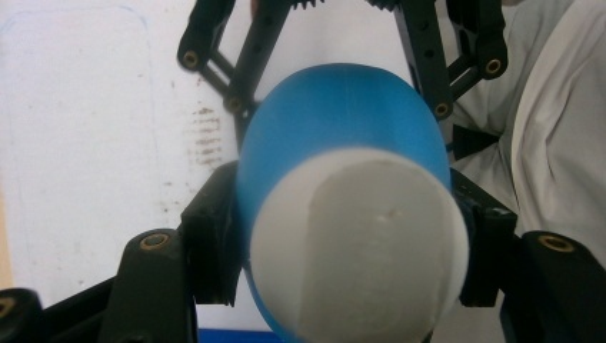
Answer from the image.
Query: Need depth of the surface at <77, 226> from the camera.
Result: 37.5 centimeters
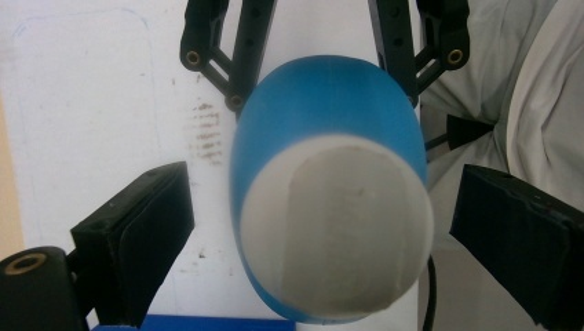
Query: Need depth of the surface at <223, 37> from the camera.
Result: 33.4 centimeters
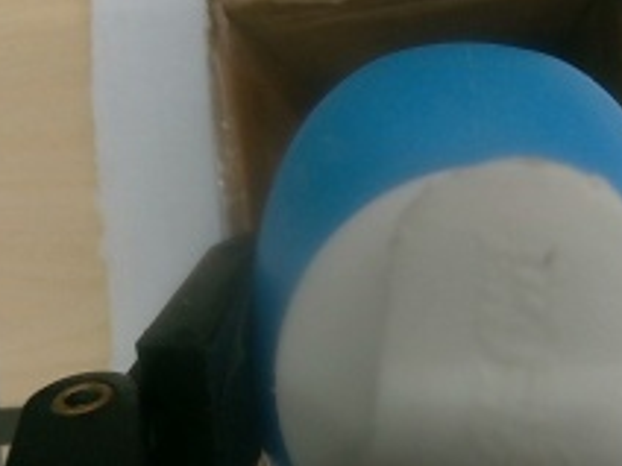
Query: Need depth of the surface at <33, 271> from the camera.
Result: 37.8 centimeters
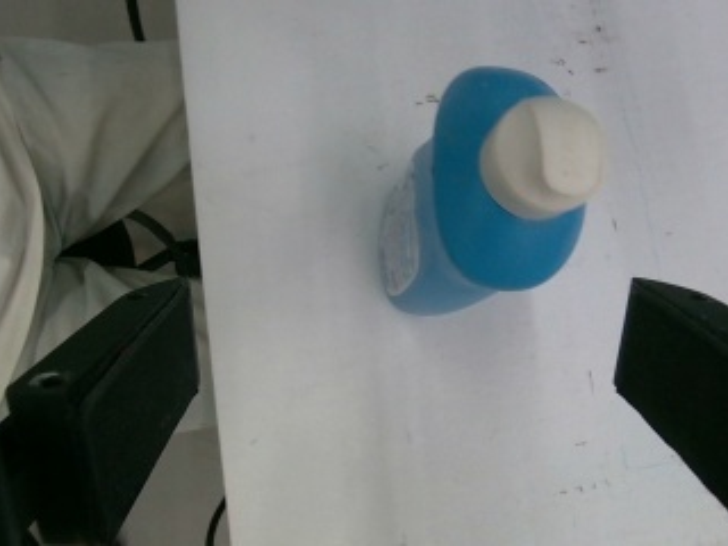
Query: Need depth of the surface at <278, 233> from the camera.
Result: 31.7 centimeters
